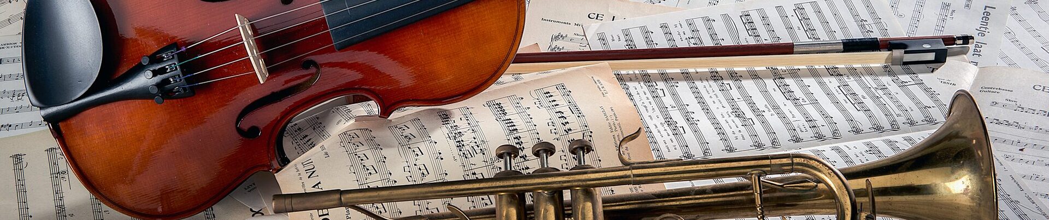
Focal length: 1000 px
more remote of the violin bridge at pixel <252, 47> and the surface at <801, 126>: The surface at <801, 126>
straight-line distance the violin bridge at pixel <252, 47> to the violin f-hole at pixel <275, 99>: 3.5 cm
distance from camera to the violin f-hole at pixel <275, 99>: 59.7 cm
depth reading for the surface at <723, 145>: 68.4 cm
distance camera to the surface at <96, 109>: 56.7 cm
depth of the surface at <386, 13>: 59.1 cm
